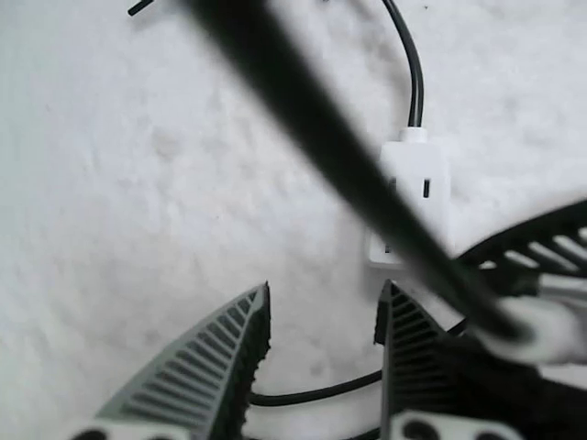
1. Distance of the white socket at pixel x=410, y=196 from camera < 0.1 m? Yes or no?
no
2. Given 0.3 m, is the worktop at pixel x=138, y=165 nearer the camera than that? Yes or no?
yes
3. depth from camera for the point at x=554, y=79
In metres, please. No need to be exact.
0.16 m
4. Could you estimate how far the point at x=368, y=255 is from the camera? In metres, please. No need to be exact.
0.18 m
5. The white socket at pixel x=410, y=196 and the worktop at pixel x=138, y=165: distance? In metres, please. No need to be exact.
0.13 m
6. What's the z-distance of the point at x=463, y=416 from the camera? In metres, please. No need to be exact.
0.08 m
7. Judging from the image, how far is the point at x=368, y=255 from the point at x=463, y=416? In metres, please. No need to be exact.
0.10 m
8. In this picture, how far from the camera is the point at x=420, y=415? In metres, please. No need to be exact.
0.07 m
